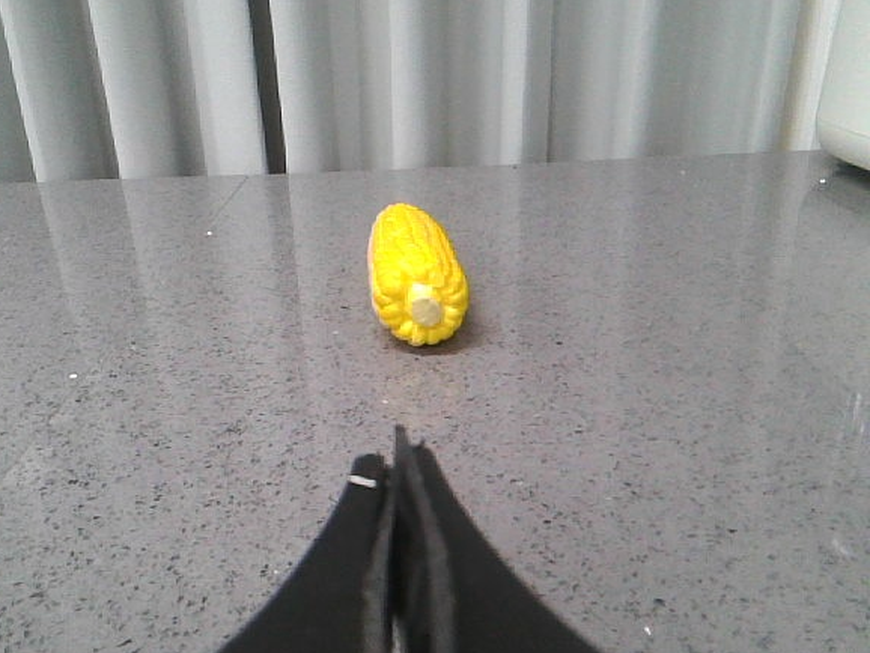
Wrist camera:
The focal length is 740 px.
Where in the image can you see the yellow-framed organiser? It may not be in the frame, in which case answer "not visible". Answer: not visible
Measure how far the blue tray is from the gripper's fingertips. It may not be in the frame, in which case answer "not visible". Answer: not visible
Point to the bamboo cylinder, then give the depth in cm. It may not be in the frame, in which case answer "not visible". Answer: not visible
Which way is the corn at (417, 274), left or right of the gripper jaws? It may not be in the frame, in which case answer "not visible". Answer: Right.
